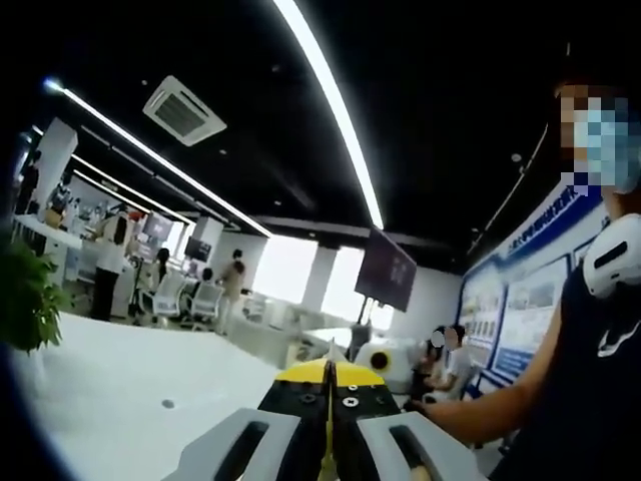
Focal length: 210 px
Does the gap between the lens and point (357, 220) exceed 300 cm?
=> yes
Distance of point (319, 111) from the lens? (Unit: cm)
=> 169.6 cm
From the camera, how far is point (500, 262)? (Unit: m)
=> 2.247 m
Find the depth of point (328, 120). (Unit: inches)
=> 71.2 in
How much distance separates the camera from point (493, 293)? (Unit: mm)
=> 2264 mm
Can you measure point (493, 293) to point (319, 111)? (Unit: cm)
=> 305.5 cm
